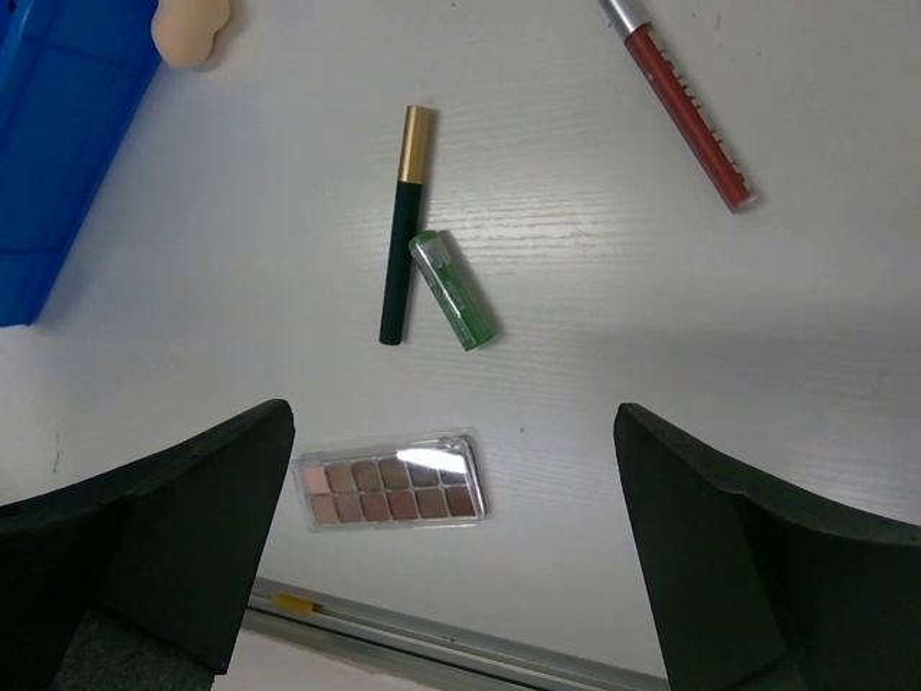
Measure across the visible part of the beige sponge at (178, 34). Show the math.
True size ~ 3.6 cm
Endpoints: (153, 34), (219, 34)
Apparent size = 219 - 153 = 66 px
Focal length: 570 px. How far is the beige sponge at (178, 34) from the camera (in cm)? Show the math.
Depth = focal length * true size / apparent size = 570 * 3.6 / 66 = 31.1 cm
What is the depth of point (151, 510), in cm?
8.7
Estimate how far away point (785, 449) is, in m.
0.264
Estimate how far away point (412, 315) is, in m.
0.329
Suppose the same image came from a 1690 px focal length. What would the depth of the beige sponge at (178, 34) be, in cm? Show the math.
Depth = focal length * true size / apparent size = 1690 * 3.6 / 66 = 92.2 cm
